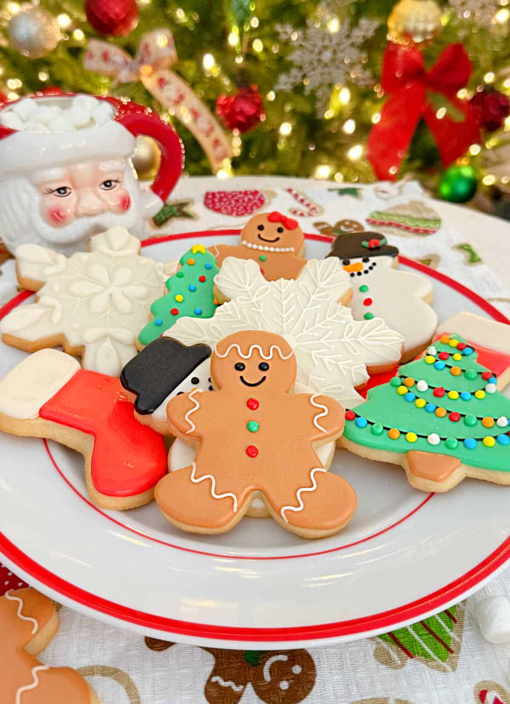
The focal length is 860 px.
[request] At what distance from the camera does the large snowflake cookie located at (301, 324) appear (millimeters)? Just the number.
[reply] 403
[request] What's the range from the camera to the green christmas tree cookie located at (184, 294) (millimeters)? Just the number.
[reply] 427
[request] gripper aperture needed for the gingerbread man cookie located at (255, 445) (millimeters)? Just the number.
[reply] 81
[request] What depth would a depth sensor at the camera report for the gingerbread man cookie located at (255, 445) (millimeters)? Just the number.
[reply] 352
